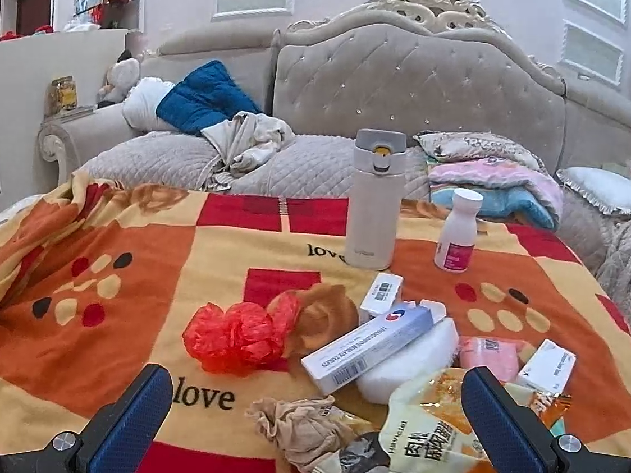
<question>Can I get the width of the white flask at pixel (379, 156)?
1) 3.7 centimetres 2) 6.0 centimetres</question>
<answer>2) 6.0 centimetres</answer>
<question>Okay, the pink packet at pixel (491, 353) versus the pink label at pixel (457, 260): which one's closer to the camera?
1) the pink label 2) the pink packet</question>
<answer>2) the pink packet</answer>
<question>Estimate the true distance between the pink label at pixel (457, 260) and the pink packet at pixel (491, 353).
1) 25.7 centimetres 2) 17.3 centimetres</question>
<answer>2) 17.3 centimetres</answer>
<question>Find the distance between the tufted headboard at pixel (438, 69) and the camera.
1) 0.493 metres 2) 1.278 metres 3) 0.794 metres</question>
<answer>2) 1.278 metres</answer>
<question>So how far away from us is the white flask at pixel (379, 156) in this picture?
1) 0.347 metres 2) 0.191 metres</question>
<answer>1) 0.347 metres</answer>
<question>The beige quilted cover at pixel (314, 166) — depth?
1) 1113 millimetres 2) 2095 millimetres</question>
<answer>1) 1113 millimetres</answer>
